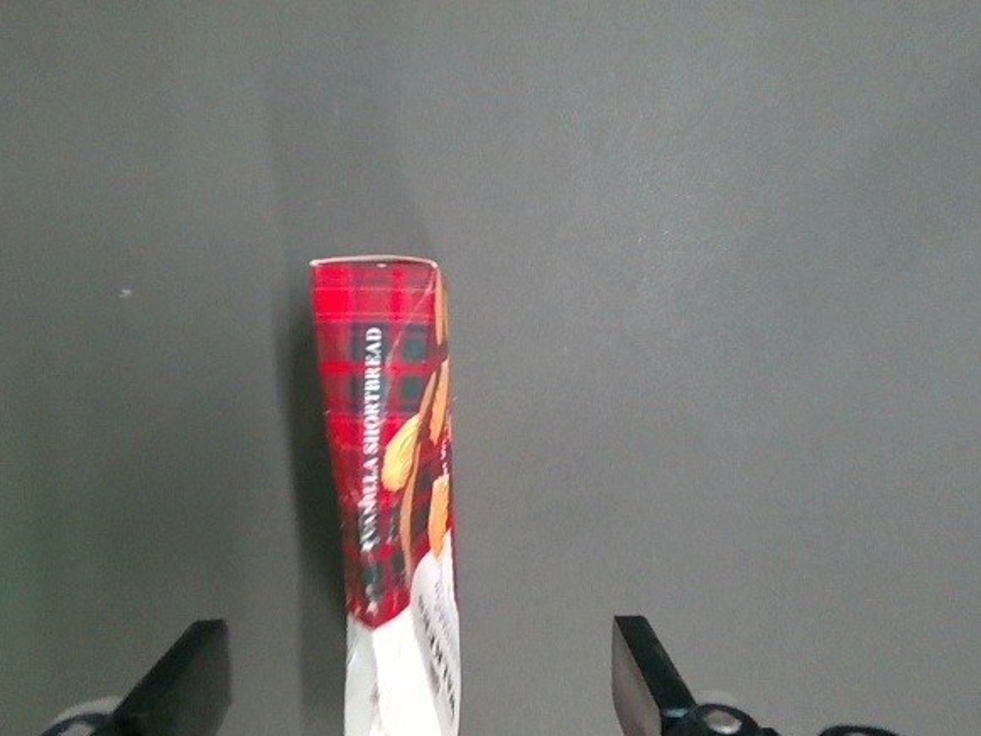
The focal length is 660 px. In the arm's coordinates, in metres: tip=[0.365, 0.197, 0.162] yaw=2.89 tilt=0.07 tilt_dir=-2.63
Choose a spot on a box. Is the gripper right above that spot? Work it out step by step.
Box: pixel (401, 541)
Spot straight below the gripper: (419, 508)
Error right in the image ≈ -0.007 m
Error up in the image ≈ -0.003 m
Image right, in the arm's axes = (cos(yaw), sin(yaw)) = (cos(2.89), sin(2.89)) = (-0.969, 0.249)
Image up, in the arm's axes = (-sin(yaw), cos(yaw)) = (-0.249, -0.969)
Move = error right × image right + error up × image up = -0.007 × (-0.969, 0.249) + (-0.003) × (-0.249, -0.969) = (0.008, 0.001) m
New position = tip + move = (0.365, 0.197) + (0.008, 0.001) = (0.373, 0.198) m
Length of the move = √(0.008² + 0.001²) = 0.008 m
Lined up (within 0.02 m)? 0.008 < 0.02, so yes
